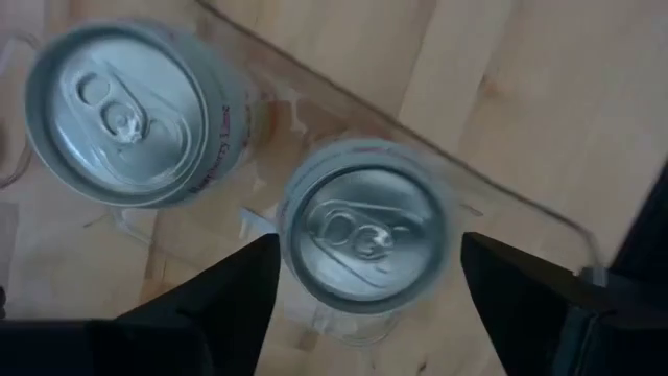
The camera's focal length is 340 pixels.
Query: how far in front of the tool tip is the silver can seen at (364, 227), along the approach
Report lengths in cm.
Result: 0.9 cm.
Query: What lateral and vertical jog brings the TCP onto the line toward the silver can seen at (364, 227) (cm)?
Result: Left by 0.0 cm; up by 0.4 cm.
